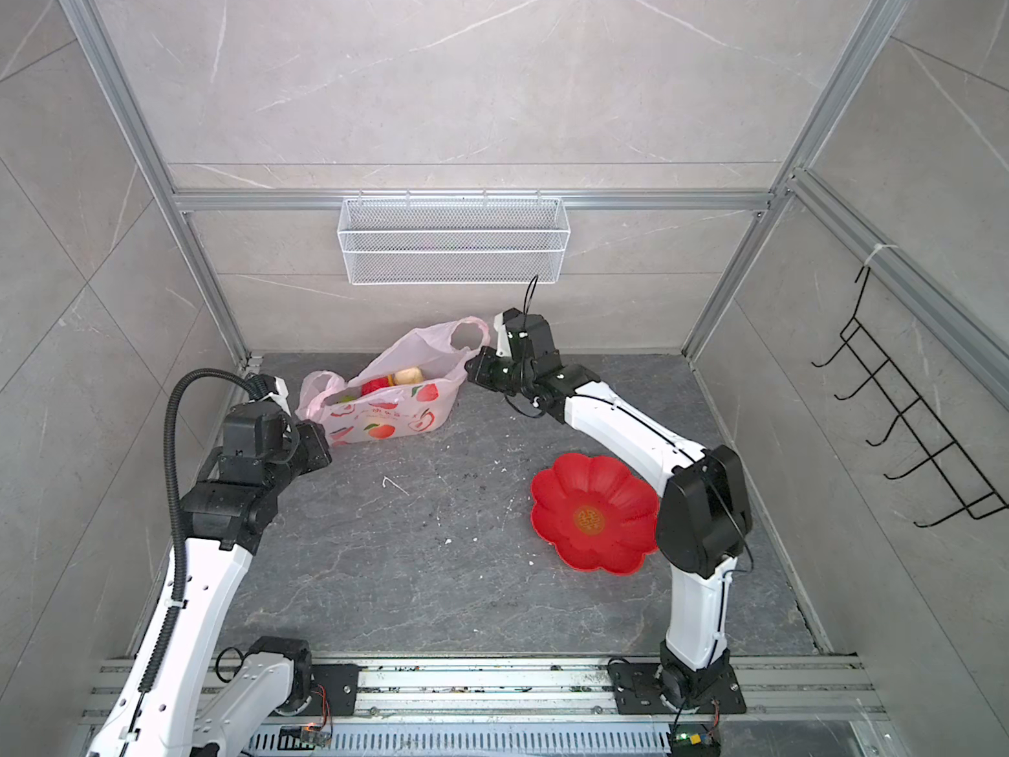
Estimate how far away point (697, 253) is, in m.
1.051
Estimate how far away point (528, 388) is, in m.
0.699
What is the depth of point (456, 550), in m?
0.899
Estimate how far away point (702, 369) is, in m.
1.257
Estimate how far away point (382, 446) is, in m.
1.053
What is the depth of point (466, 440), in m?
1.060
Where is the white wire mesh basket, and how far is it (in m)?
(480, 247), 0.958 m
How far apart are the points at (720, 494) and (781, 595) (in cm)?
47.1
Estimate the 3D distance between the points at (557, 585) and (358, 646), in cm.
36.7
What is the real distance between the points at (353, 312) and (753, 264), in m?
0.923
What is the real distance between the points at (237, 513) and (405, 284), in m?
0.738
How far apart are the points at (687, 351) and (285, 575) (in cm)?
111.4
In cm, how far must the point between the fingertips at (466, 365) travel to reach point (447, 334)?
8.1
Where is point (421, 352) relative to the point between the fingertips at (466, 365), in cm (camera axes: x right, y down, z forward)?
-8.9, -3.1, 6.9
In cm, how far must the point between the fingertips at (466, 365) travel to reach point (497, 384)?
12.3
